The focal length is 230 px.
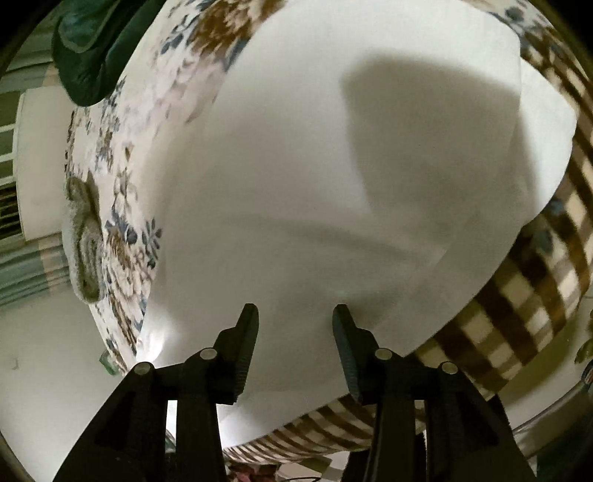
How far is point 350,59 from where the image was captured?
113mm

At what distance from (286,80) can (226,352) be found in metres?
0.18

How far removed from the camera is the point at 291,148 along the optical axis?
0.15 meters

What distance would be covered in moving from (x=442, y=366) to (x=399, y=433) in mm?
37

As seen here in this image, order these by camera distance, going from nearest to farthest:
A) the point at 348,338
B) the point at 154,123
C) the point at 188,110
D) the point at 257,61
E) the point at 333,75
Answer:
the point at 348,338
the point at 333,75
the point at 257,61
the point at 188,110
the point at 154,123

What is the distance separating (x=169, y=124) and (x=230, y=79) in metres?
0.11

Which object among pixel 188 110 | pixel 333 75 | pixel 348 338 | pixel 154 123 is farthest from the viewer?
pixel 154 123

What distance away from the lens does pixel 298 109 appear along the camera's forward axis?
14.0 centimetres

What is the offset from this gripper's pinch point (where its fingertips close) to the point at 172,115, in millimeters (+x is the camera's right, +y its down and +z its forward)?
(-150, -199, 79)

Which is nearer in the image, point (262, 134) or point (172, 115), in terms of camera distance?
point (262, 134)

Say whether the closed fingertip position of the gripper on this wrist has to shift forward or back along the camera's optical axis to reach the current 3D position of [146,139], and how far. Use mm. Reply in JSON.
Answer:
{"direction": "forward", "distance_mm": 114}

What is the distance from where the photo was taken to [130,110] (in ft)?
0.86

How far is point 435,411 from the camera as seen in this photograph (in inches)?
2.06

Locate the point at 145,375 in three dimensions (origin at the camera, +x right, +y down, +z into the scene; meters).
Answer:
(-0.057, 0.047, 0.063)

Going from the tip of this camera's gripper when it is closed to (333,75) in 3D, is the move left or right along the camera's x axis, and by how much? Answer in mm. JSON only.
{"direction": "right", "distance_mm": 25}

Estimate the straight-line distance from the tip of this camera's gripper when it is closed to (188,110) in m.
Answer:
0.23

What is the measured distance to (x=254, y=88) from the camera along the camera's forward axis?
0.15 meters

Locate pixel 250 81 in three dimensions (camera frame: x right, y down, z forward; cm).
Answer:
(-4.0, -14.5, 15.2)

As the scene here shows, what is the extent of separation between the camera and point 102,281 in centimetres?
46.9

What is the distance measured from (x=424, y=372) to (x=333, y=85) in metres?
0.17

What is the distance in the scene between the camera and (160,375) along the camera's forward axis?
0.07 meters

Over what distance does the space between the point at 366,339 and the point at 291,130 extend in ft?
0.46

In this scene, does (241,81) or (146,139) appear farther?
(146,139)

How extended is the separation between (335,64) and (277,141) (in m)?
0.07

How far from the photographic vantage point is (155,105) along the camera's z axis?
0.734ft

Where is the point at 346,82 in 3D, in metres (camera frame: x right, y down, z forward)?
(0.034, -0.114, 0.120)

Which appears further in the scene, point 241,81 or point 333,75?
point 241,81
